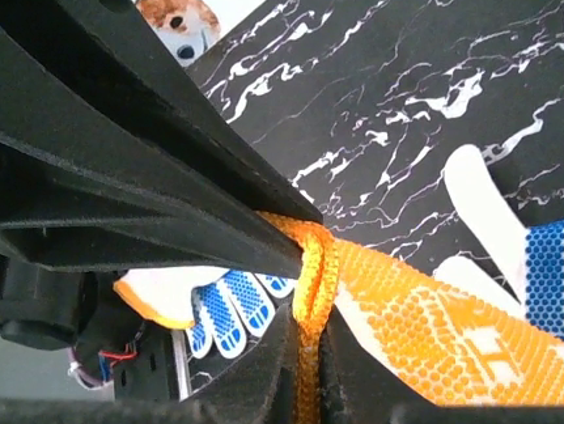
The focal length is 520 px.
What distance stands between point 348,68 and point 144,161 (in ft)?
1.136

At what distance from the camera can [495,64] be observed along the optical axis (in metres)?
0.347

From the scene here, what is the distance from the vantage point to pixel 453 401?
5.94 inches

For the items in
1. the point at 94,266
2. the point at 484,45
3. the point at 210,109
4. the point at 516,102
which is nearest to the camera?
the point at 210,109

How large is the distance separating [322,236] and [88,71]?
68mm

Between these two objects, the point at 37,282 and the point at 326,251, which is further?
the point at 37,282

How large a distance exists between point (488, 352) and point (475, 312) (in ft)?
0.055

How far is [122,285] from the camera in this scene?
43.3 centimetres

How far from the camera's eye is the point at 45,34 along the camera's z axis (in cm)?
11.1

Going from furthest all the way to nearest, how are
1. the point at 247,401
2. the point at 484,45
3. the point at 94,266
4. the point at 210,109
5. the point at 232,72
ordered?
the point at 232,72, the point at 484,45, the point at 94,266, the point at 210,109, the point at 247,401

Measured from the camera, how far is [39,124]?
101 mm

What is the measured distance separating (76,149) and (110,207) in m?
0.028

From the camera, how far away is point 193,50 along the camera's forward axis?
2.097 ft

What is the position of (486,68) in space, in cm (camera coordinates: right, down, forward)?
(14.1, -9.9, 35.1)

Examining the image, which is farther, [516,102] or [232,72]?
[232,72]

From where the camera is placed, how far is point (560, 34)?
325mm

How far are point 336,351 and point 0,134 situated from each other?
0.244 ft

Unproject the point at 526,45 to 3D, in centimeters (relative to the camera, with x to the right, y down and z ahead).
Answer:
(16.3, -11.1, 33.8)

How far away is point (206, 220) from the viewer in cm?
12.6

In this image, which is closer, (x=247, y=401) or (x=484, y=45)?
(x=247, y=401)

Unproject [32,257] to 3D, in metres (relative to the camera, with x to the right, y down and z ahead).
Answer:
(-0.070, 0.013, 0.148)

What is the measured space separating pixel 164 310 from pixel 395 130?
23.8 cm

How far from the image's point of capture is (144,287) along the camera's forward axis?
0.436 m
